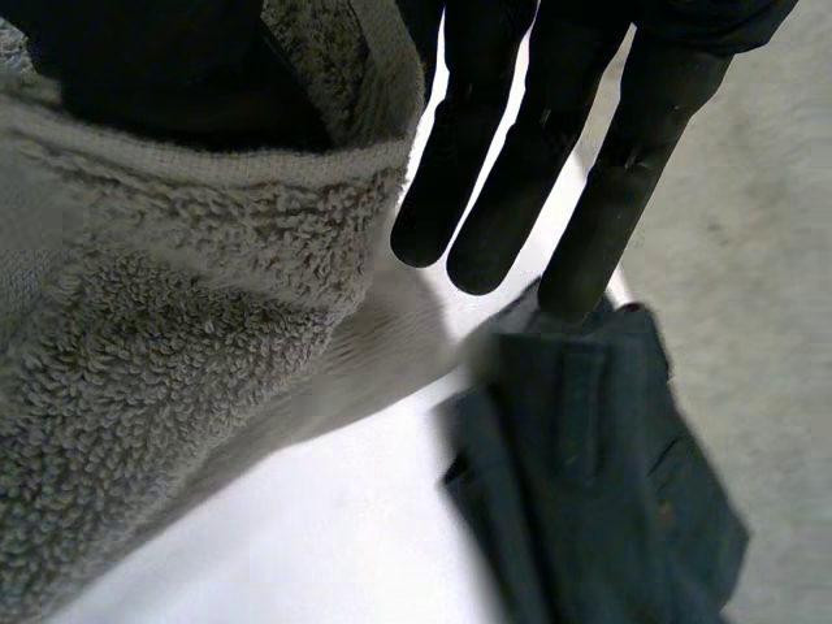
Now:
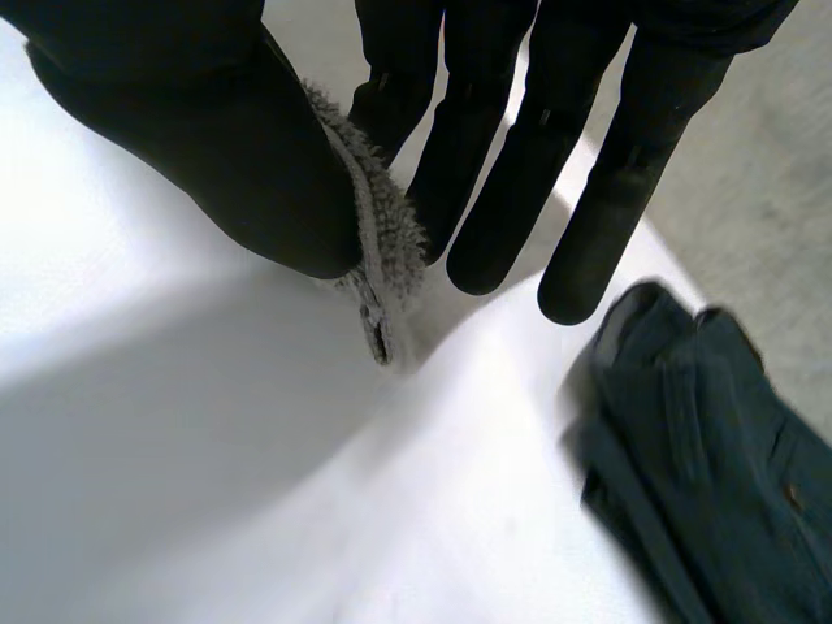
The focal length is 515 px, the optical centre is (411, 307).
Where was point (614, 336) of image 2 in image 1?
[528, 310]
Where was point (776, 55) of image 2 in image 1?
[761, 62]
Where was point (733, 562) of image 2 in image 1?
[586, 575]
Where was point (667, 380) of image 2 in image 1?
[564, 362]
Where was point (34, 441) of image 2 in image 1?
out of view
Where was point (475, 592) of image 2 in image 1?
[274, 568]
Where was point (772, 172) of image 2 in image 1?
[729, 184]
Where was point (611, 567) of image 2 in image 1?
[458, 557]
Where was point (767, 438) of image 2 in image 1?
[656, 448]
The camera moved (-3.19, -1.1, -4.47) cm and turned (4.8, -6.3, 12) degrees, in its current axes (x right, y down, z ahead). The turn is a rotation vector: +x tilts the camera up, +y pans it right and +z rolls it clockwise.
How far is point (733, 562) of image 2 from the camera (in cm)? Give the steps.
Same point in image 1: (586, 575)
Lens distortion: small
Without the rotation = (586, 575) rotated by (-4.8, 6.3, -12) degrees = (725, 595)
Shift in y = 595 - 562 = 33 px
Pixels from centre = 595 - 307 = 288 px
Depth = (focal length * move down - pixels from centre * move ahead) / shift = (515 * (-1.1) - 288 * (-4.47)) / 33 = (-566.5 - (-1287.36)) / 33 = 720.86 / 33 = 21.8 cm
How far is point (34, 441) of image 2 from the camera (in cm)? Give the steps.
Same point in image 1: out of view, so can't triangulate
Estimated depth: about 14.2 cm
